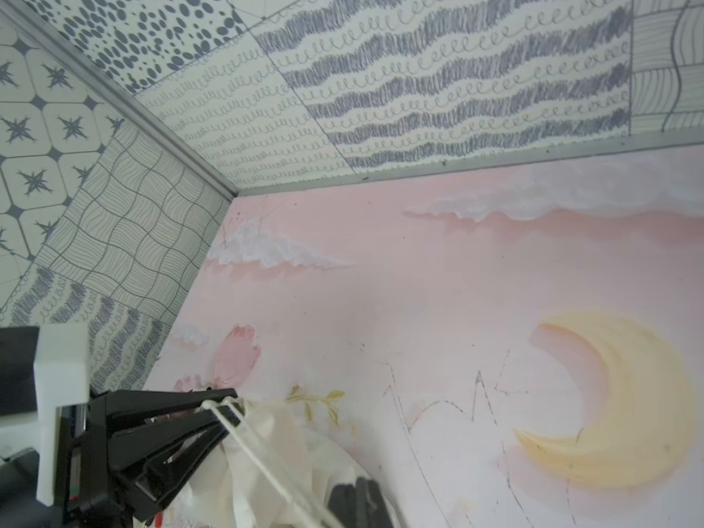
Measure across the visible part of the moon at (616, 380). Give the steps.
Actual size ≈ 14.5 cm
Opposite edges: (590, 486), (632, 321)
Apparent size = √((632 - 590)² + (486 - 321)²) = 170 px
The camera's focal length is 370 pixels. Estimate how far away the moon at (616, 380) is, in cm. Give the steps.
Depth = focal length · actual size / apparent size = 370 · 14.5 / 170 = 31.6 cm
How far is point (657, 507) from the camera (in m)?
0.284
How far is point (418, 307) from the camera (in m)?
0.476
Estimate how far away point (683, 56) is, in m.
0.345
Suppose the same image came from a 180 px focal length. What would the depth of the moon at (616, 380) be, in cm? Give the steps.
Depth = focal length · actual size / apparent size = 180 · 14.5 / 170 = 15.4 cm
